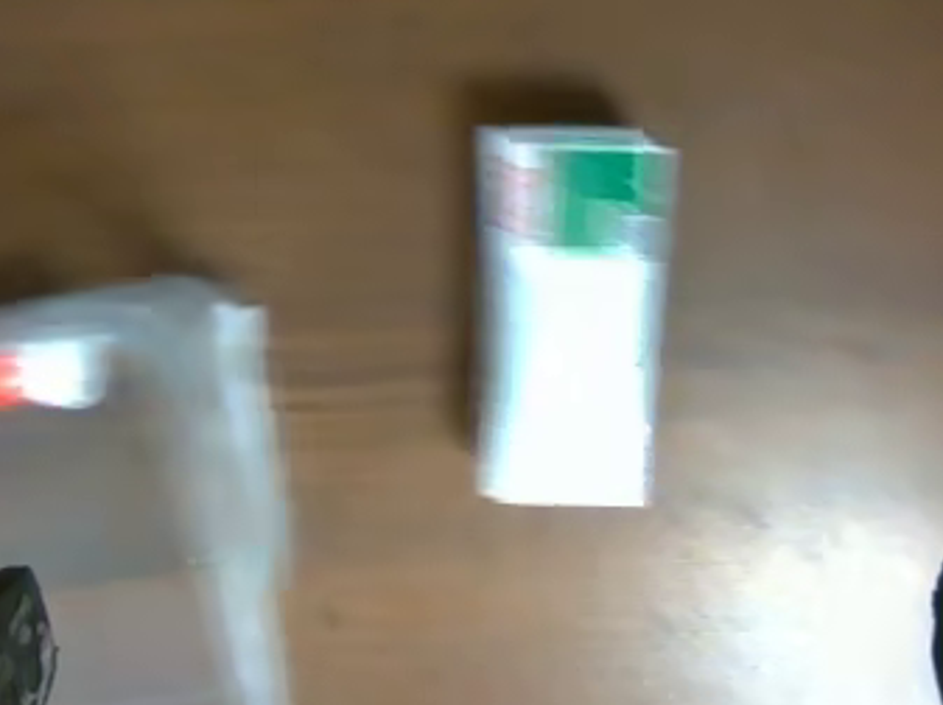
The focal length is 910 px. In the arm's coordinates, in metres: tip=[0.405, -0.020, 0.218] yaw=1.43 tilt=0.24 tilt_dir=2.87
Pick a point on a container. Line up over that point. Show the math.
Container: pixel (82, 468)
Where the gripper would land: (438, 262)
Gap right in the image ≈ -0.129 m
Gap up in the image ≈ -0.077 m
Image right, in the arm's axes = (cos(yaw), sin(yaw)) = (cos(1.43), sin(1.43)) = (0.140, 0.990)
Image up, in the arm's axes = (-sin(yaw), cos(yaw)) = (-0.990, 0.140)
Move = gap right × image right + gap up × image up = -0.129 × (0.140, 0.990) + (-0.077) × (-0.990, 0.140) = (0.058, -0.138) m
Goal = tip + move = (0.405, -0.020) + (0.058, -0.138) = (0.463, -0.158) m
Distance to move = √(0.058² + (-0.138)²) = 0.150 m
Already lined up (within 0.02 m)? 0.150 ≥ 0.02, so no
